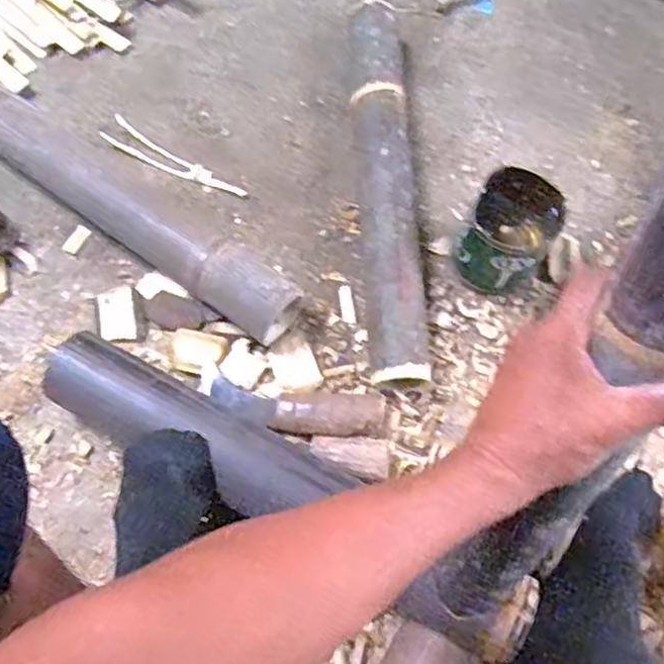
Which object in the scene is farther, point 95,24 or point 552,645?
point 95,24

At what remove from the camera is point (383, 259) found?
70.4 cm

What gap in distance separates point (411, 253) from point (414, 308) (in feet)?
0.224

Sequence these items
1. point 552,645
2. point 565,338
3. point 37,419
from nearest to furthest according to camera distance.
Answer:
point 565,338 → point 552,645 → point 37,419

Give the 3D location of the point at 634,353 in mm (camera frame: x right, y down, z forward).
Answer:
(161, 11, 344)

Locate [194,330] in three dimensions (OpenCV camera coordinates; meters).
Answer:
(-0.153, -0.001, 0.724)

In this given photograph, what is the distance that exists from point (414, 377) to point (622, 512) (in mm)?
244

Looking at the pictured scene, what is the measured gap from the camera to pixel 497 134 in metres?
0.827

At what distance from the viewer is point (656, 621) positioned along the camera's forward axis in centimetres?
64.7

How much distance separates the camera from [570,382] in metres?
0.361

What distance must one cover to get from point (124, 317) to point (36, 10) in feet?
1.398

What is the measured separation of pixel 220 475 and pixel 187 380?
15.3 cm

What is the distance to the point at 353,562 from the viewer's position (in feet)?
1.040

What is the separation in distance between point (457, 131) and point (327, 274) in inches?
10.06

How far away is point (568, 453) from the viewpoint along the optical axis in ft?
1.175

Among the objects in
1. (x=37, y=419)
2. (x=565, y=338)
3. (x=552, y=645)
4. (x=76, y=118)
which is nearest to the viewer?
(x=565, y=338)

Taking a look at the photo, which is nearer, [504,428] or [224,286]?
[504,428]

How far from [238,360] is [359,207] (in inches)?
9.05

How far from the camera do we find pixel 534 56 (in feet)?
2.844

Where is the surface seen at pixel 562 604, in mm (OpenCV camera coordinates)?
(224, 265, 629)

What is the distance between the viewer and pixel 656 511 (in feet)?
2.211

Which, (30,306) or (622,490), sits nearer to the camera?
(622,490)

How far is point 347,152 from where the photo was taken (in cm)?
79.1
